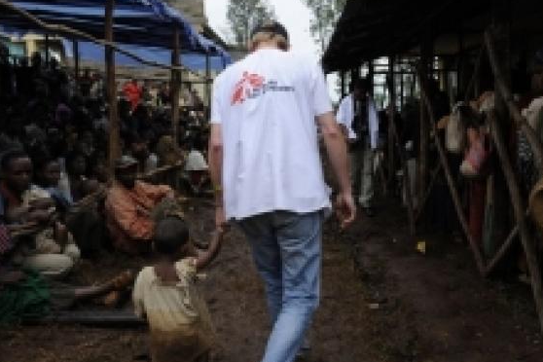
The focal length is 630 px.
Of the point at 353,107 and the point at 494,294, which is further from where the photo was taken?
the point at 353,107

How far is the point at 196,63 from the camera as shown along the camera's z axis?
17.7 m

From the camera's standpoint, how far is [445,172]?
5855 millimetres

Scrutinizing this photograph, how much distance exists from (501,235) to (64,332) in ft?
10.5

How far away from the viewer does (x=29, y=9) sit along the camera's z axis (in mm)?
9019

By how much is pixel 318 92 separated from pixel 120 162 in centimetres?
336

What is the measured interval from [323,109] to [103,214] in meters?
3.84

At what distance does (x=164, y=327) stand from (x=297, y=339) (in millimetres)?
646

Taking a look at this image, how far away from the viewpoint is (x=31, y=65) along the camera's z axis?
11.8 meters

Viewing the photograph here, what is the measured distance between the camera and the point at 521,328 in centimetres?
385

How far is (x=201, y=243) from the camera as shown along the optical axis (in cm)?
683

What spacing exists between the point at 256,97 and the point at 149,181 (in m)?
6.09

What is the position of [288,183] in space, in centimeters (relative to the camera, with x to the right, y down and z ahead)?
(8, 1, 278)

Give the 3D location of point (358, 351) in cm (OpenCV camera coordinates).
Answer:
(54, 106, 386)

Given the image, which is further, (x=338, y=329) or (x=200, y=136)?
(x=200, y=136)

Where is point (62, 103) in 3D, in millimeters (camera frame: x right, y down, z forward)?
(-3346, -1242, 10278)

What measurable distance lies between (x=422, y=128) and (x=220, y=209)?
4.24 m

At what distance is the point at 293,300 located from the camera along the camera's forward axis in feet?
9.32

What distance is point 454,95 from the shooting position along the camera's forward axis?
23.5 feet

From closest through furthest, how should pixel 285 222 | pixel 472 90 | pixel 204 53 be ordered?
pixel 285 222
pixel 472 90
pixel 204 53

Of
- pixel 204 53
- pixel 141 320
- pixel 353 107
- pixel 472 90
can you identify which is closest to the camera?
pixel 141 320

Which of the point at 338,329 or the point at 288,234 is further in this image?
the point at 338,329

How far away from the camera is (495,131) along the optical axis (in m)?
4.19
